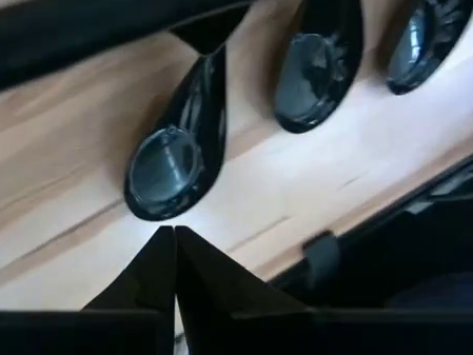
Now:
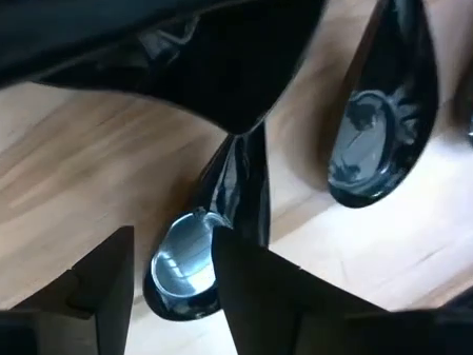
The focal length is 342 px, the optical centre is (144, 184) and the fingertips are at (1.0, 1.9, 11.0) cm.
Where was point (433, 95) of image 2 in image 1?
[359, 40]
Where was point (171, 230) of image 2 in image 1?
[146, 144]
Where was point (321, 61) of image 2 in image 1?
[275, 5]
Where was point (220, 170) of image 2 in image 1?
[189, 91]
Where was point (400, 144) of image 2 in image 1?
[334, 81]
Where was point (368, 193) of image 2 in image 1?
[306, 121]
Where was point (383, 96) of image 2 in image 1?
[323, 38]
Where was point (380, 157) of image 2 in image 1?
[317, 92]
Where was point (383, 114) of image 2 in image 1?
[324, 55]
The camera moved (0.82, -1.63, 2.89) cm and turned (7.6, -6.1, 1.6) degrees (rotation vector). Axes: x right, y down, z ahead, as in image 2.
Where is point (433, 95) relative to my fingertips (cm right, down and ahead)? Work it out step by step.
Match in image 1: (359, 40)
Lens distortion: small
Corrected for the turn = (359, 40) rotated by (-7.6, 6.1, -1.6) degrees = (398, 76)
Disparity in x = 398 - 433 = -35 px
Pixels from centre = 398 - 144 = 254 px
Depth = (focal length * move right - pixels from centre * move ahead) / disparity = (342 * 0.82 - 254 * 2.89) / (-35) = (280.44 - 734.06) / (-35) = -453.62 / (-35) = 13.0 cm
Right of the camera = (x - centre x) * depth / focal length = (433 - 144) * 13.0 / 342 = 11.0 cm
Down from the camera = (y - centre y) * depth / focal length = (95 - 184) * 13.0 / 342 = -3.4 cm
Offset = (right, down, depth) - fingertips = (11.0, -3.4, 13.0) - (1.0, 1.9, 11.0) = (10.0, -5.3, 2.0) cm
Between the fingers? no
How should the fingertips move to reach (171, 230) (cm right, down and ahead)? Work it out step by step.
Match in image 1: (146, 144)
Lens distortion: small
Corrected for the turn = (146, 144) rotated by (-7.6, 6.1, -1.6) degrees = (182, 189)
Disparity in y = 189 - 230 = -41 px
Pixels from centre = 189 - 184 = 5 px
Depth = (focal length * move down - pixels from centre * move ahead) / disparity = (342 * (-1.63) - 5 * 2.89) / (-41) = (-557.46 - 14.45) / (-41) = -571.91 / (-41) = 13.9 cm
Right of the camera = (x - centre x) * depth / focal length = (171 - 144) * 13.9 / 342 = 1.1 cm
Down from the camera = (y - centre y) * depth / focal length = (230 - 184) * 13.9 / 342 = 1.9 cm
Offset = (right, down, depth) - fingertips = (1.1, 1.9, 13.9) - (1.0, 1.9, 11.0) = (0.1, 0.0, 2.9) cm
Between the fingers? no
